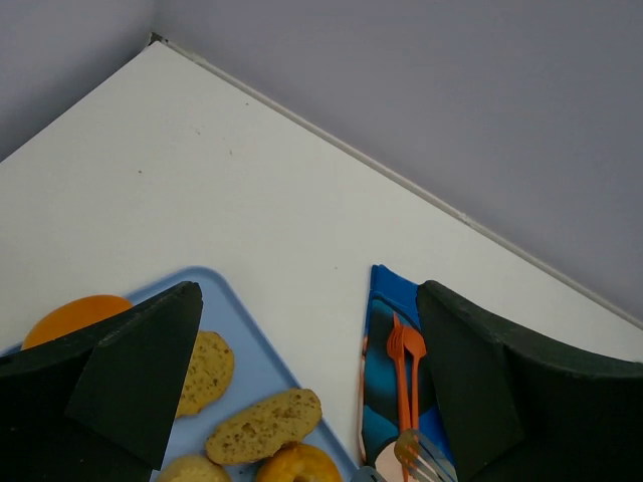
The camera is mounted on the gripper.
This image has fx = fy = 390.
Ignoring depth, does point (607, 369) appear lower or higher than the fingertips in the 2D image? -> Lower.
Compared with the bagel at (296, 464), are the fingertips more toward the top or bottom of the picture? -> Top.
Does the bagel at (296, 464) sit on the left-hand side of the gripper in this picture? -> Yes.
